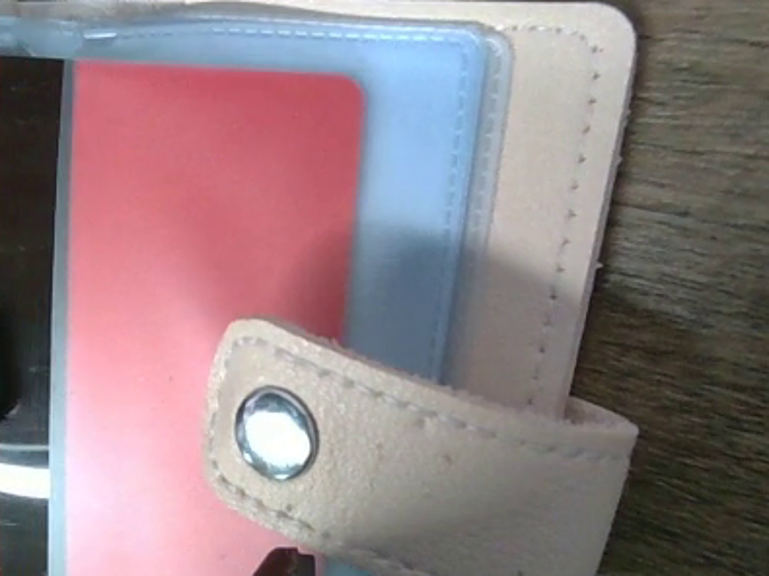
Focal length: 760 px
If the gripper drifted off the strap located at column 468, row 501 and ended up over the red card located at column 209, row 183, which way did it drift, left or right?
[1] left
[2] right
1
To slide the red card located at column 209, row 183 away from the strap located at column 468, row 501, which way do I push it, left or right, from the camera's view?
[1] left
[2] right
1
